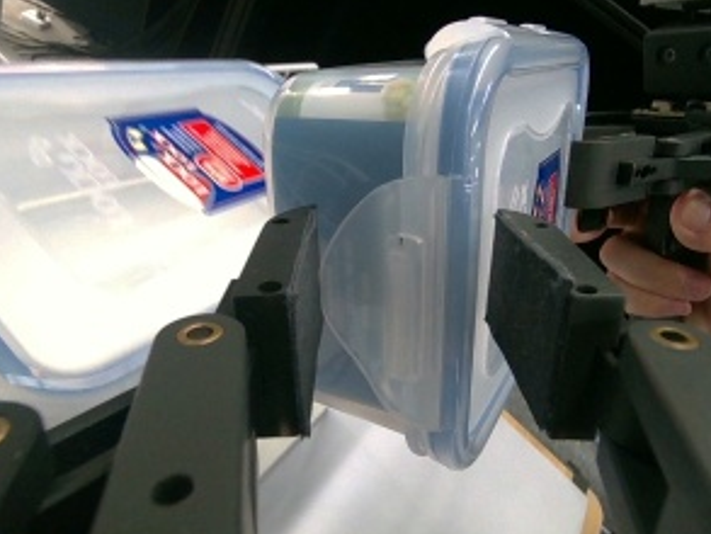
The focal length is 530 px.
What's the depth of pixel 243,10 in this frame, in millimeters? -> 1311 millimeters
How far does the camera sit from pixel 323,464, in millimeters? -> 444 millimeters
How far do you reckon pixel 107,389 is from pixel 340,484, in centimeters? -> 35 centimeters
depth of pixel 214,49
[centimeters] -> 139 centimeters
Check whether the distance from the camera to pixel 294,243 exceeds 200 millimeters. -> no
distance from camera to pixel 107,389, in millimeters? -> 129 millimeters
